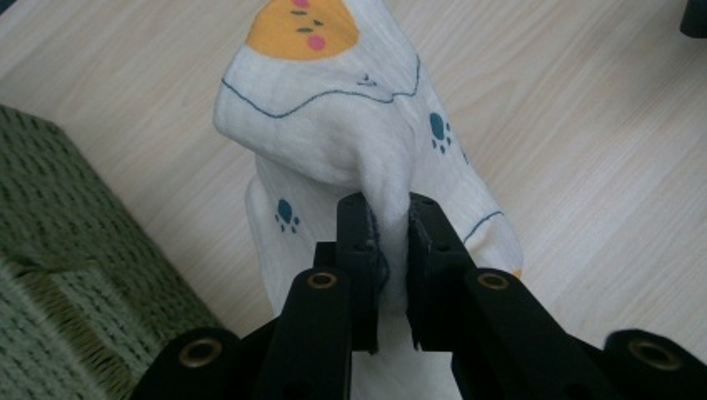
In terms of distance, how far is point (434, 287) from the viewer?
3.06 inches

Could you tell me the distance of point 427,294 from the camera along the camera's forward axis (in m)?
0.078

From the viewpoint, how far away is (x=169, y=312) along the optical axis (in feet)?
0.755

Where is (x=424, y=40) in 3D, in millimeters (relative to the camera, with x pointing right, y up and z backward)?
(58, 130, -295)

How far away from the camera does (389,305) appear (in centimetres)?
9.3

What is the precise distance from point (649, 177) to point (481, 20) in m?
0.178

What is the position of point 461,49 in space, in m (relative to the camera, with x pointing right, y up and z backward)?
(0.087, 0.123, -0.292)

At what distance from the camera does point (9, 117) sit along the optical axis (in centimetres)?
24.9

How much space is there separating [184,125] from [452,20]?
0.236 metres

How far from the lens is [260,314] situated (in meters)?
0.271

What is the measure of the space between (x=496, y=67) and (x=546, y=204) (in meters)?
0.115

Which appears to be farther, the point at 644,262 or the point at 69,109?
the point at 69,109

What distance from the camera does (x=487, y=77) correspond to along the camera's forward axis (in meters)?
0.288

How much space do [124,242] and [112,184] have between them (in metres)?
0.071

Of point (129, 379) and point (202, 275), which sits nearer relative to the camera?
point (129, 379)

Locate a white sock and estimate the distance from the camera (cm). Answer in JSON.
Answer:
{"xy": [350, 142], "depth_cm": 8.2}

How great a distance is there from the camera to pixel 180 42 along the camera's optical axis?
306 mm

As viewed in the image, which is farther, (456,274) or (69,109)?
(69,109)
